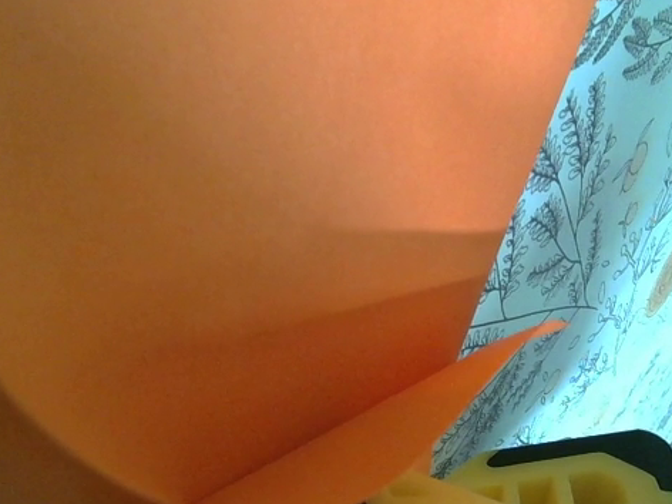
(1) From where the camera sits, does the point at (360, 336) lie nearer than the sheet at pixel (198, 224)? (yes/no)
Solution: No
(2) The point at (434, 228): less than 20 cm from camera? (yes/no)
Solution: Yes
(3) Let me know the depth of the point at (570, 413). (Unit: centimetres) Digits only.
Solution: 20.2
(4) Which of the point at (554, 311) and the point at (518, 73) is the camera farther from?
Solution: point at (554, 311)
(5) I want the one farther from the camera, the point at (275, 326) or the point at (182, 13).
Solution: point at (275, 326)
